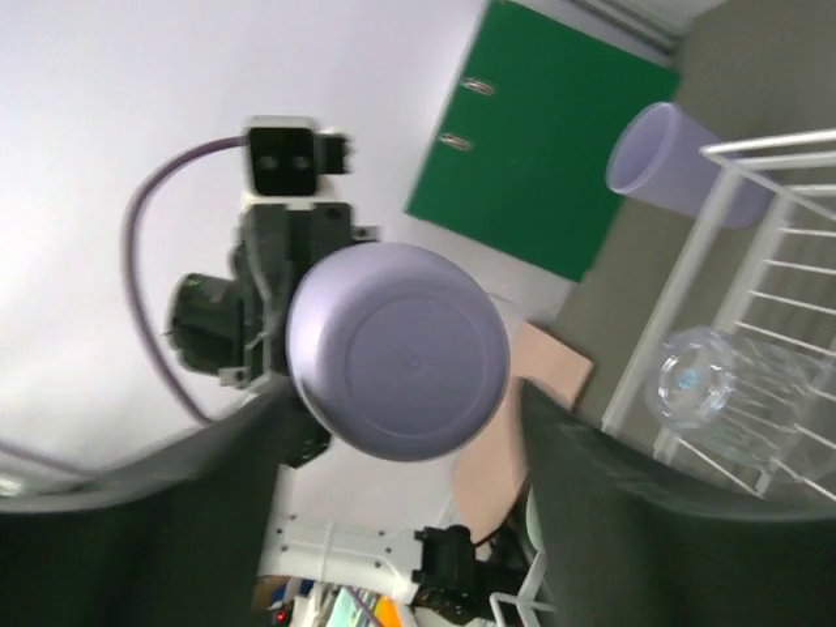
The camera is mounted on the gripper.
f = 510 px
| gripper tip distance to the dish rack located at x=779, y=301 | 407 millimetres |
